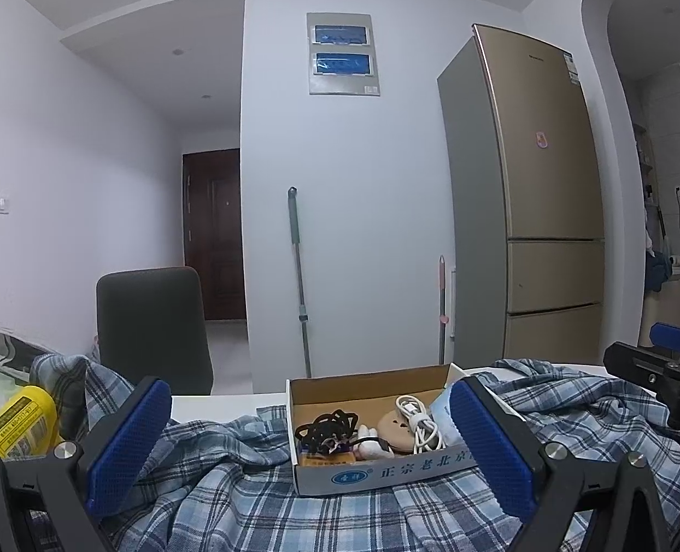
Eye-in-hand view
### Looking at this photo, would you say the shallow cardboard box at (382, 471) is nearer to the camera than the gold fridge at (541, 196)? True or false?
true

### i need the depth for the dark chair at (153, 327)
0.92 m

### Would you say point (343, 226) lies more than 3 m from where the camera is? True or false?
false

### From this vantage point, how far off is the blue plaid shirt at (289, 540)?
0.20 m

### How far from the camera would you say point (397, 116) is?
1.43 m

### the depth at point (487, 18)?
1.42 m

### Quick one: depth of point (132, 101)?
2.38 m

